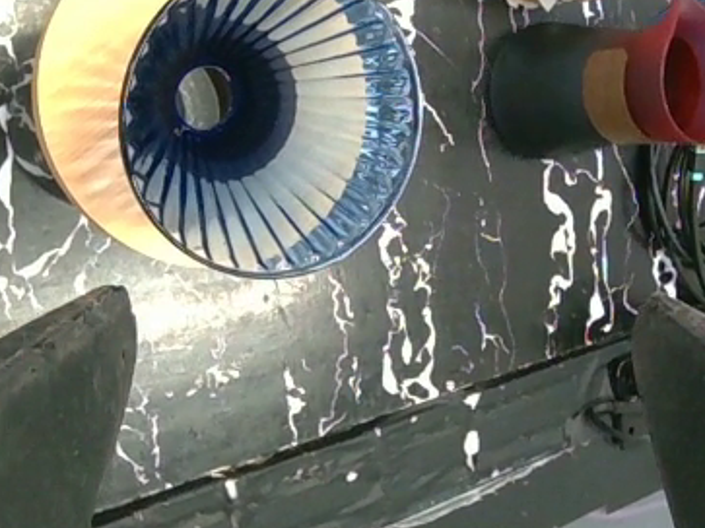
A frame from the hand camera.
**Question:** Find the depth of point (185, 527).
**Answer:** about 466mm

**Question:** Point (30, 4) is it farther from camera than point (393, 245)? Reply YES or NO.
**Answer:** NO

**Question:** Which is more close to camera, point (210, 280) or point (12, 363)?
**Answer:** point (12, 363)

**Question:** Estimate the camera's range to point (92, 488).
**Answer:** about 133mm

**Question:** Taking depth into account, what's the distance between point (185, 527) and point (30, 4)?
**Answer:** about 279mm

**Question:** Give me the depth of point (70, 461).
**Answer:** about 124mm

**Question:** In the actual world, point (92, 488) is how far from point (393, 245)?
**Answer:** about 384mm

**Question:** Measure how far point (210, 280) and point (70, 461) are from each other.
**Answer:** about 331mm

